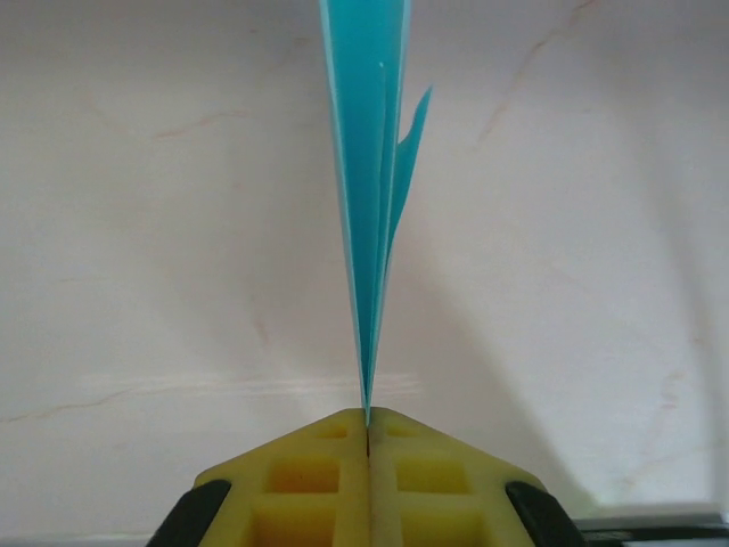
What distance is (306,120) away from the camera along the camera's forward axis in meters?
0.22

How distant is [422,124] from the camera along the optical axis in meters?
0.23

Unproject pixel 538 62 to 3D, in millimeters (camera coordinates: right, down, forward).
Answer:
(90, -108, 227)

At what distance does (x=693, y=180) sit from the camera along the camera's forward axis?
24.4cm

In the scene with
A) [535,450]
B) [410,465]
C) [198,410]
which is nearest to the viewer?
[410,465]

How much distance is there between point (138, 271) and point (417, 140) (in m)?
0.16

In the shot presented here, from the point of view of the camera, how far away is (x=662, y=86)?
0.23m

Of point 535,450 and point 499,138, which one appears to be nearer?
point 499,138

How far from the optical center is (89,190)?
21.8cm

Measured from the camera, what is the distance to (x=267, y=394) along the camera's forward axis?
242 millimetres

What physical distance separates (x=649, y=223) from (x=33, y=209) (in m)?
0.32

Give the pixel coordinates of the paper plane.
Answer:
(370, 205)

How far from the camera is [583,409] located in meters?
0.26

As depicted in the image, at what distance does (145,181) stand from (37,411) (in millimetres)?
135

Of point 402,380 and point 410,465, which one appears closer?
point 410,465

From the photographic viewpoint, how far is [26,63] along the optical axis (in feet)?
0.68

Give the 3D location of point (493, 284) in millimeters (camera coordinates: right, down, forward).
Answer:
(72, 6, 243)

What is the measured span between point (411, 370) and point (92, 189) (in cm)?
18.8
